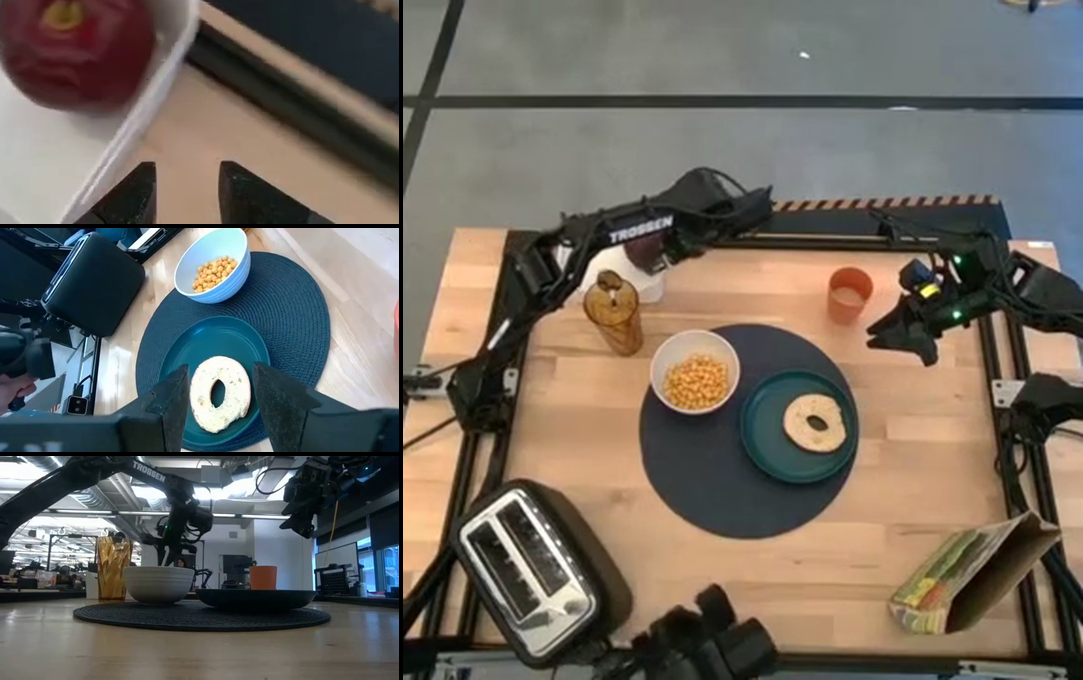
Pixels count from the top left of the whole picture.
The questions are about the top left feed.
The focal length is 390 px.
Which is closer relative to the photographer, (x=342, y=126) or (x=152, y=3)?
(x=152, y=3)

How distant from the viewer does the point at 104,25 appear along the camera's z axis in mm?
147

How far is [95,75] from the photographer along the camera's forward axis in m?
0.15

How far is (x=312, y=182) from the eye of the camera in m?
0.22

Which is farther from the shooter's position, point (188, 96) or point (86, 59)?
point (188, 96)

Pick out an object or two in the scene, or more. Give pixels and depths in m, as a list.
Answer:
- red fruit (76, 32): 0.145 m

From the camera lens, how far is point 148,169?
0.10m

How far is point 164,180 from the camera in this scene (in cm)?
21.6

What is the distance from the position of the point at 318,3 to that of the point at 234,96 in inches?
3.14

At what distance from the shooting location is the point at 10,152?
0.689 feet

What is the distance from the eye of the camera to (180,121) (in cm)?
22.3

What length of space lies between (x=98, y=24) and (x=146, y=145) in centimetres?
9.0

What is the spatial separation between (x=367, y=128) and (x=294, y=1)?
8.7cm

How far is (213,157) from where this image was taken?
220 millimetres

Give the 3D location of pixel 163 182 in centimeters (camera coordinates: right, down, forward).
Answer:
(-2.1, 3.9, 21.6)

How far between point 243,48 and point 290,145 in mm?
60

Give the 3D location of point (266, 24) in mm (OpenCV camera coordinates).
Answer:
(39, -52, 238)

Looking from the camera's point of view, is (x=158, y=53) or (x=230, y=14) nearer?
(x=158, y=53)
